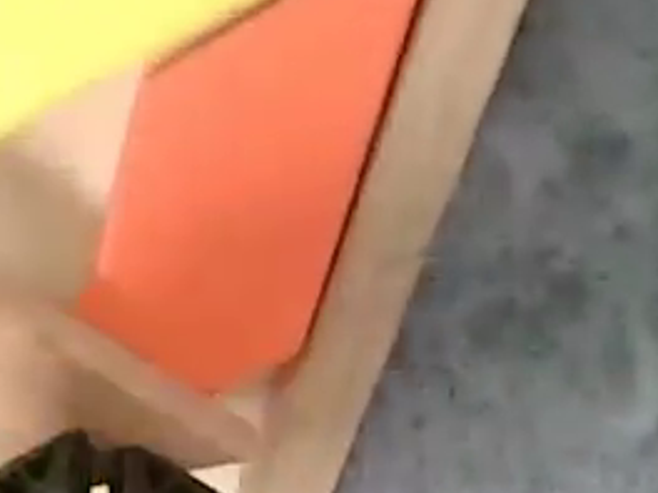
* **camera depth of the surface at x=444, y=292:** 5 inches.
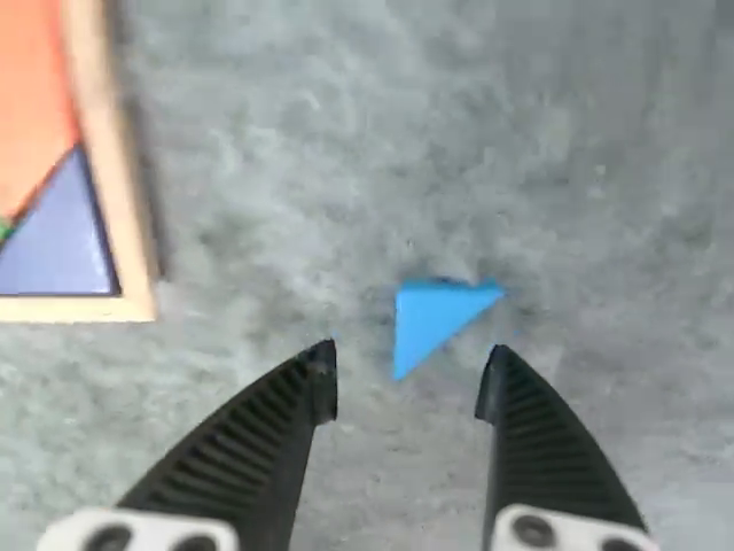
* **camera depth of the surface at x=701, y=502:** 8 inches.
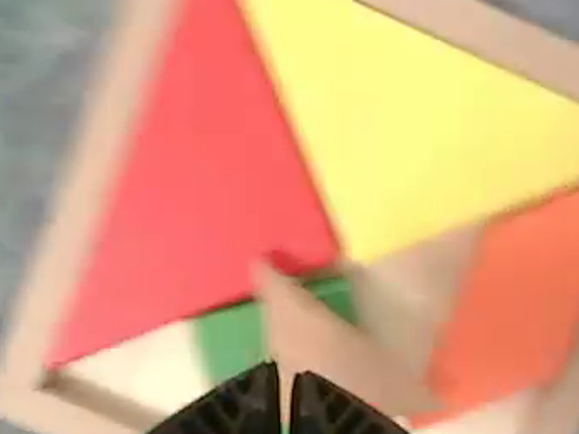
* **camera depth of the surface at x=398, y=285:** 6 inches.
